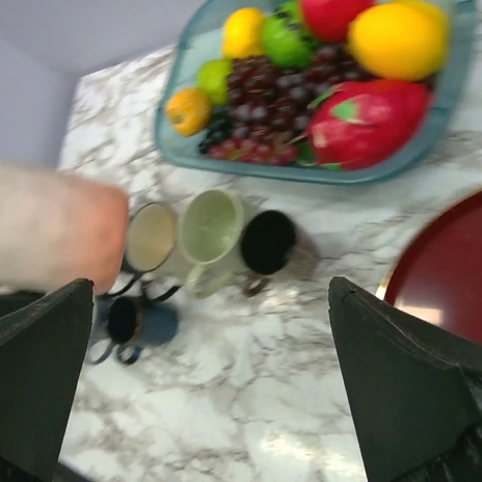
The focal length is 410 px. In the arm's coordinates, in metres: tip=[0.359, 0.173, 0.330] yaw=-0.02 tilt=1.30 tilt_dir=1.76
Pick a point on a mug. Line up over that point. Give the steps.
Mug: at (51, 228)
Going straight down, the gripper lands at: (411, 346)
Gap right in the picture ≈ -0.137 m
Gap up in the picture ≈ 0.061 m
Picture right, in the arm's axes = (cos(yaw), sin(yaw)) = (cos(-0.02), sin(-0.02)) = (1.000, -0.020)
Picture up, in the arm's axes = (-sin(yaw), cos(yaw)) = (0.020, 1.000)
Move = gap right * picture right + gap up * picture up = -0.137 * (1.000, -0.020) + 0.061 * (0.020, 1.000) = (-0.136, 0.064) m
Goal = tip + move = (0.359, 0.173) + (-0.136, 0.064) = (0.223, 0.237) m
Distance to move = sqrt((-0.136)^2 + 0.064^2) = 0.150 m
Already lined up (within 0.02 m)? 0.150 >= 0.02, so no
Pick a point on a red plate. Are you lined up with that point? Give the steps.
Red plate: at (476, 274)
Going straight down, the gripper lands at: (411, 346)
Gap right in the picture ≈ 0.066 m
Gap up in the picture ≈ 0.058 m
Picture right, in the arm's axes = (cos(yaw), sin(yaw)) = (cos(-0.02), sin(-0.02)) = (1.000, -0.020)
Picture up, in the arm's axes = (-sin(yaw), cos(yaw)) = (0.020, 1.000)
Move = gap right * picture right + gap up * picture up = 0.066 * (1.000, -0.020) + 0.058 * (0.020, 1.000) = (0.067, 0.057) m
Goal = tip + move = (0.359, 0.173) + (0.067, 0.057) = (0.426, 0.230) m
Distance to move = sqrt(0.067^2 + 0.057^2) = 0.088 m
Lined up (within 0.02 m)? 0.088 >= 0.02, so no
